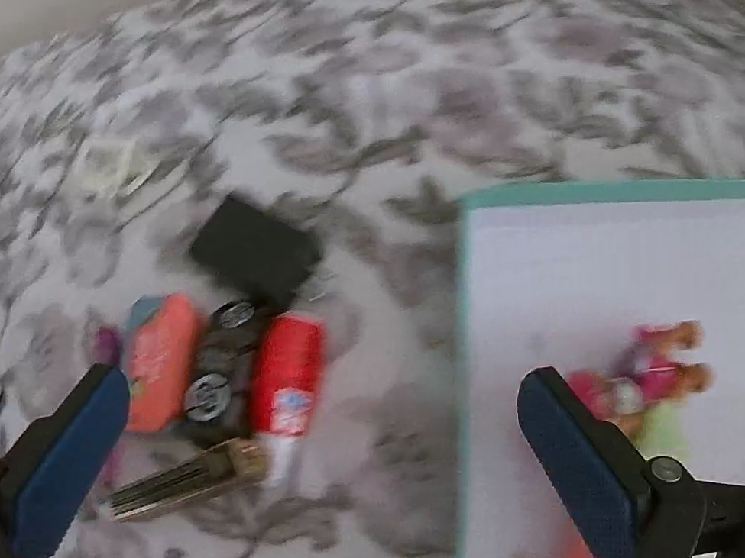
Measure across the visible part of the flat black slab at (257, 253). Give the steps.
Actual size ≈ 5.7 cm
Opposite edges: (206, 221), (305, 283)
Size in pixels = sqrt((305 - 206)^2 + (283 - 221)^2) = 117 px
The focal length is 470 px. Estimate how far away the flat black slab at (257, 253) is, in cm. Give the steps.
Depth = focal length * actual size / size in pixels = 470 * 5.7 / 117 = 22.9 cm
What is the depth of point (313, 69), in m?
0.31
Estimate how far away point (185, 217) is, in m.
0.27
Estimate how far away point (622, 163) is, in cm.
22.3
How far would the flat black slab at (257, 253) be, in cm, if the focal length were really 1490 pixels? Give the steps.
Depth = focal length * actual size / size in pixels = 1490 * 5.7 / 117 = 72.6 cm
